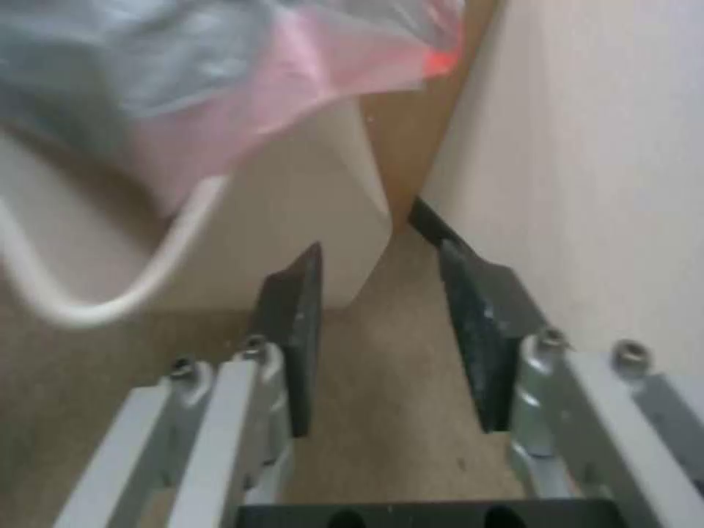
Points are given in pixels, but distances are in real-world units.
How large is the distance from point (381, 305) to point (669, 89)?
47.7 cm

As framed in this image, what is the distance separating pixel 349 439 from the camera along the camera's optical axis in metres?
0.504

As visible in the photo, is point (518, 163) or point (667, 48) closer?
point (667, 48)

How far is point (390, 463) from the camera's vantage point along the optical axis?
51.2cm

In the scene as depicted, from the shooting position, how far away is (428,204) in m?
0.772

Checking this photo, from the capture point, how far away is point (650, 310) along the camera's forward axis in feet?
1.867

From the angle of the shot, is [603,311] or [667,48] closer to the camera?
[667,48]

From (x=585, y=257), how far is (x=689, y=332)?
165mm

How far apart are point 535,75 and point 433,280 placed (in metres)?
0.327

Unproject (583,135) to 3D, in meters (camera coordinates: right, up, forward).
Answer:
(0.363, 0.151, 0.545)

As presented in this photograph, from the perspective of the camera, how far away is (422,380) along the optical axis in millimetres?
602

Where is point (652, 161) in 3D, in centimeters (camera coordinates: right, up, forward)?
(43.6, 11.1, 50.2)

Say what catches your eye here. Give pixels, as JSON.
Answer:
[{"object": "trash can", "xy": [315, 213]}]

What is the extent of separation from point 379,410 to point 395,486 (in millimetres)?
85

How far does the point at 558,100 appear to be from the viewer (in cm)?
54.9

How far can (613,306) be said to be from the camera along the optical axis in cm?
60.5

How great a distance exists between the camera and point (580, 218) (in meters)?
0.589
